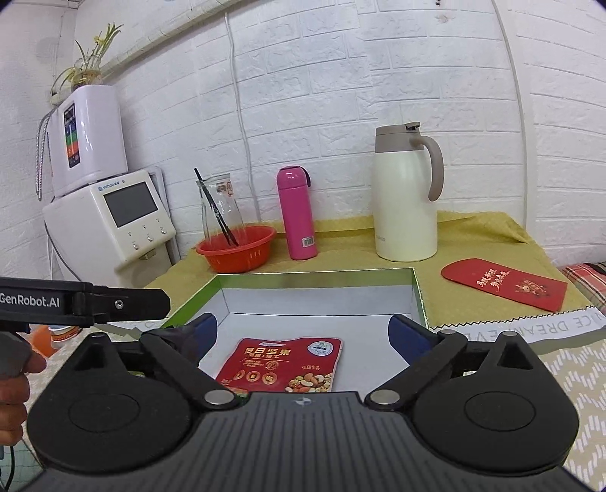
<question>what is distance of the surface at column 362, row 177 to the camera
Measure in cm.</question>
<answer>61 centimeters</answer>
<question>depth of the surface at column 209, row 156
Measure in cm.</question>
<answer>69 centimeters</answer>
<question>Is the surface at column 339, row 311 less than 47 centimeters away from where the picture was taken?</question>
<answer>Yes</answer>
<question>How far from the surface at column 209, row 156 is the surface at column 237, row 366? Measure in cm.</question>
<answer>58 centimeters</answer>
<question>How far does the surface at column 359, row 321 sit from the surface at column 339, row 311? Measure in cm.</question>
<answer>3 centimeters</answer>
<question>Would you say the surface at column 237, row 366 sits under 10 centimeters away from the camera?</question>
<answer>No</answer>
